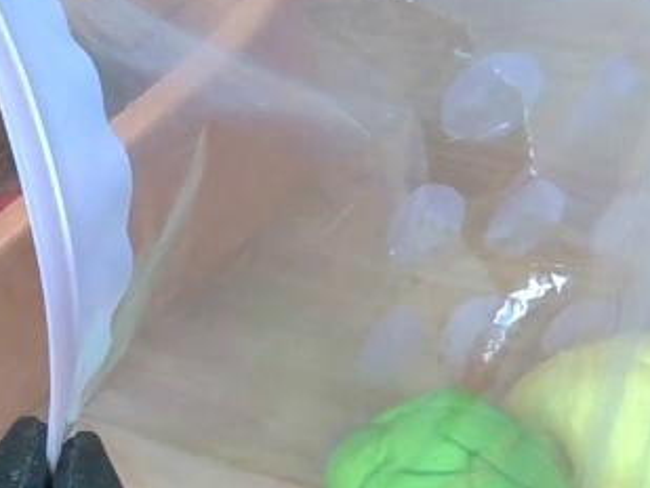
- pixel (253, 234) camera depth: 34.6 cm.
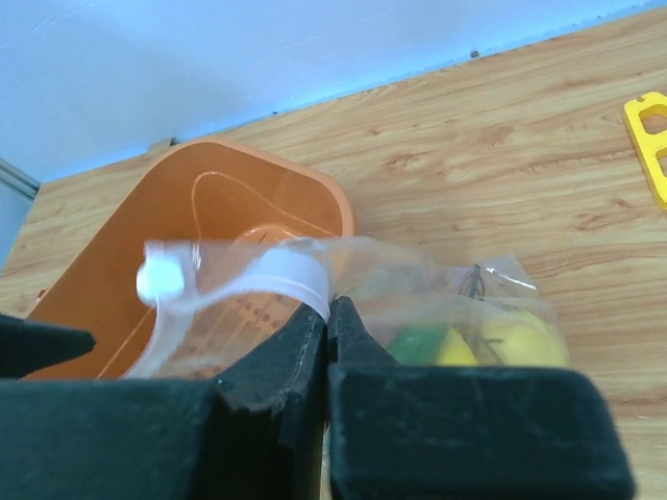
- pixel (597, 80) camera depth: 49.9 cm.
